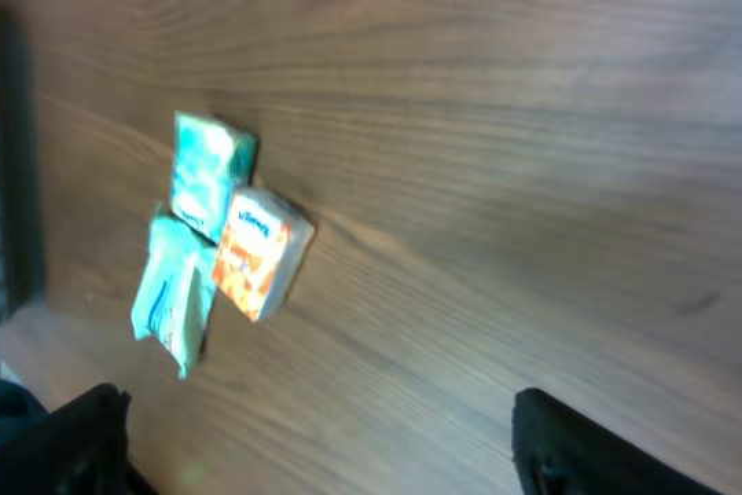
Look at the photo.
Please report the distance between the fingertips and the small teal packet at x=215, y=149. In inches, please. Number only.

8.7

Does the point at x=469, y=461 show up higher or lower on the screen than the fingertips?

lower

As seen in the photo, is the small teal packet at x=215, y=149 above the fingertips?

yes

